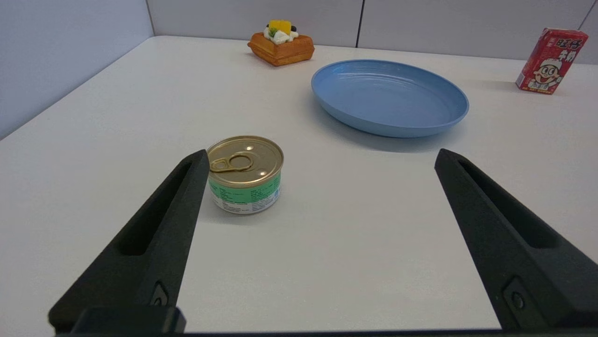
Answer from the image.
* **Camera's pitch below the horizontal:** 39°
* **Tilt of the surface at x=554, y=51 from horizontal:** 86°
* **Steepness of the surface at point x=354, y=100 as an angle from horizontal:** 2°
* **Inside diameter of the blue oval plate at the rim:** 19 centimetres
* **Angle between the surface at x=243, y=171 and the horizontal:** 1°
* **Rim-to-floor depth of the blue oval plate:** 2 centimetres
